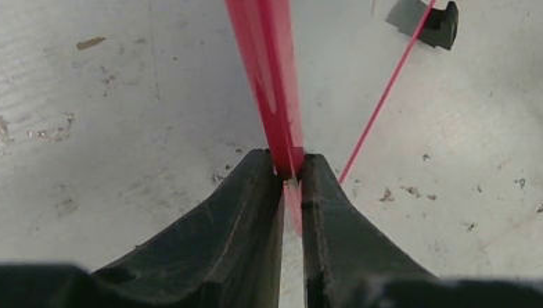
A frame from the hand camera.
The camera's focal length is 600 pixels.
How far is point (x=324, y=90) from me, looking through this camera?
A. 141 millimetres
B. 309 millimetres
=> B. 309 millimetres
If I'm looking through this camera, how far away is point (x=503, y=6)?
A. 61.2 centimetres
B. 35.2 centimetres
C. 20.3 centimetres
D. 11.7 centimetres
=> B. 35.2 centimetres
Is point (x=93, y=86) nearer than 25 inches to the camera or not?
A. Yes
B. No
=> A. Yes
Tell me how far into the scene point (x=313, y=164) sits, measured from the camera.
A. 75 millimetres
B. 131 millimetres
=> B. 131 millimetres
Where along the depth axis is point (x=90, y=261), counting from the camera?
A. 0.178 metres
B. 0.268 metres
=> B. 0.268 metres
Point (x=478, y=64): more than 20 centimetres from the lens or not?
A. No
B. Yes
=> B. Yes
